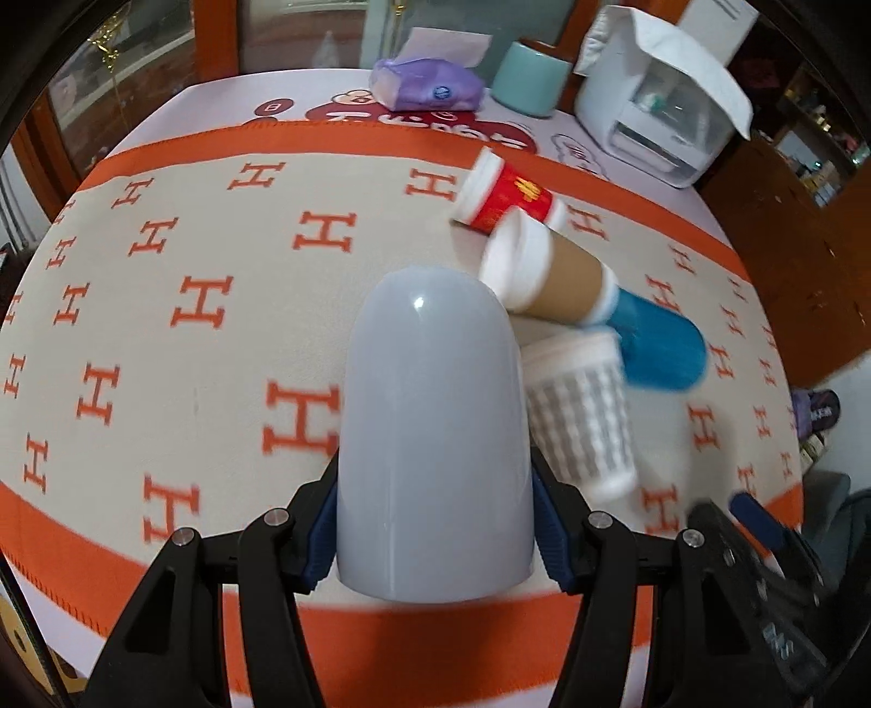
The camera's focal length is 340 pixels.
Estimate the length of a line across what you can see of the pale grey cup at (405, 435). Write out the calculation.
True size ≈ 5.4 cm
Edge pixels: (339, 435), (528, 435)
Apparent size = 528 − 339 = 189 px
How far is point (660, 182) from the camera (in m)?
0.447
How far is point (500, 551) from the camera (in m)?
0.076
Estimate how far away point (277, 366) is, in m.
0.189
